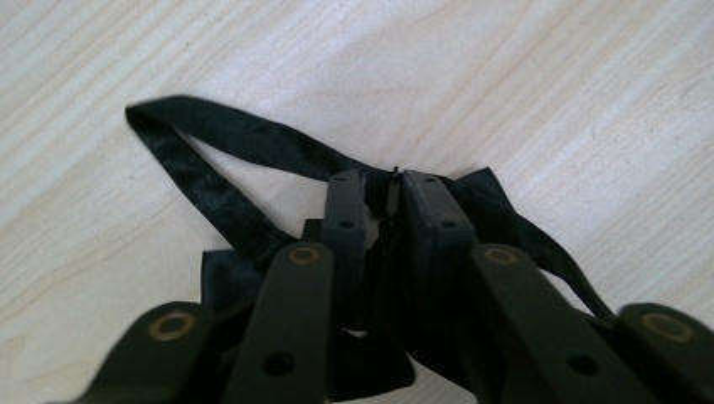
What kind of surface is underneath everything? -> A pale wood-grain surface
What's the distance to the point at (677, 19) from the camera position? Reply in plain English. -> The point at (677, 19) appears at a camera distance of 4.4 in.
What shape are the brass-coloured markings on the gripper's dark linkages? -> Small rings
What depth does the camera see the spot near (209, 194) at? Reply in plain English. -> From the viewpoint of this photo, the spot near (209, 194) is 4.6 in away.
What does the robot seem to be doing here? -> Gripping a black fabric item
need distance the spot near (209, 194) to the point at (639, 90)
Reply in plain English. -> The spot near (209, 194) and the point at (639, 90) sit about 5.5 in from each other.
